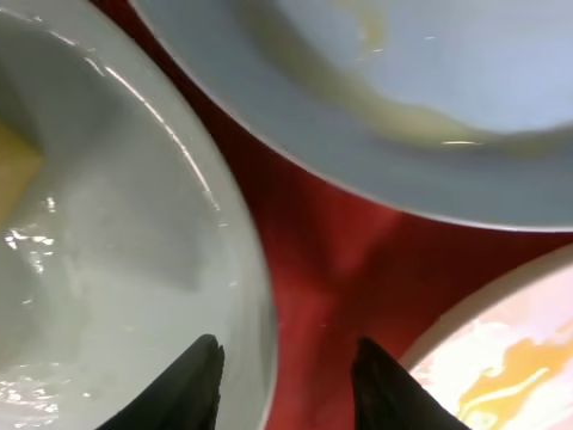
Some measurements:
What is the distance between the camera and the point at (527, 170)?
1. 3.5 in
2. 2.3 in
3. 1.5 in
1
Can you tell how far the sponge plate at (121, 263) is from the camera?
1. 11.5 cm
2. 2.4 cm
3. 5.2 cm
1
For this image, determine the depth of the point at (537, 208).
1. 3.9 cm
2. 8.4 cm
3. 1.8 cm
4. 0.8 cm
2
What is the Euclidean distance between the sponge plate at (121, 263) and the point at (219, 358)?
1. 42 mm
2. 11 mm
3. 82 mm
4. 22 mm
1
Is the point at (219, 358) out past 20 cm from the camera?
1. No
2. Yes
1
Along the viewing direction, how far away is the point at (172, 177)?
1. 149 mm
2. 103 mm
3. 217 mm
2
